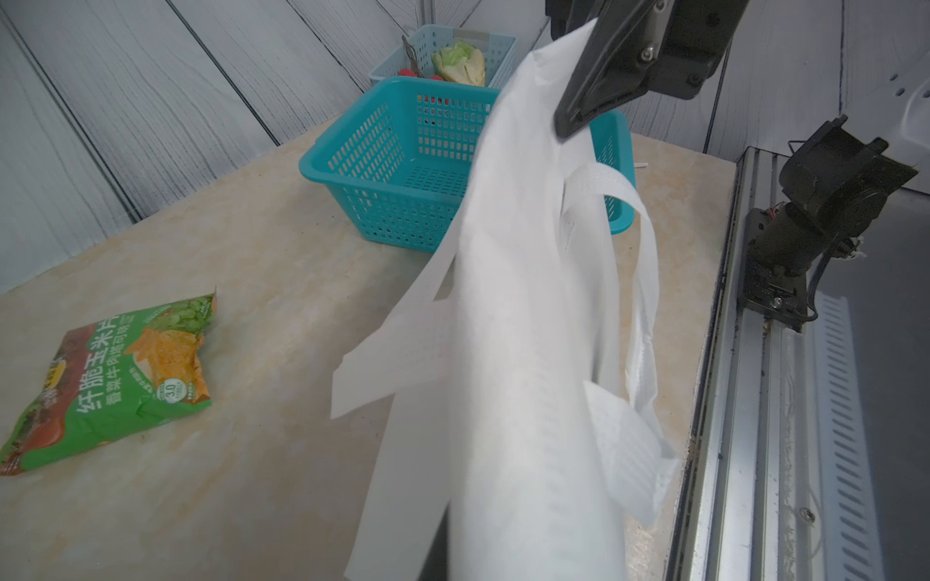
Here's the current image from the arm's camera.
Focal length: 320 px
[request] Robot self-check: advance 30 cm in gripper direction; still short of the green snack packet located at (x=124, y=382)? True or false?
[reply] False
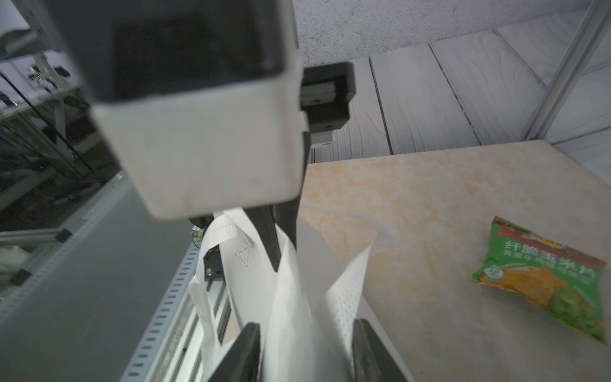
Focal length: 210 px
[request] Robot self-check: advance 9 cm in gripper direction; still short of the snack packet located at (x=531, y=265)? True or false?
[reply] True
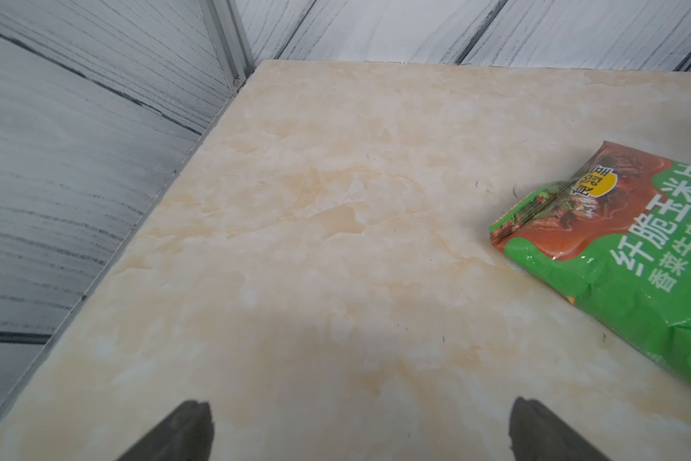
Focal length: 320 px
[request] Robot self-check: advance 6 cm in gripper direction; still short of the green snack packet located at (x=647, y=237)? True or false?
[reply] True
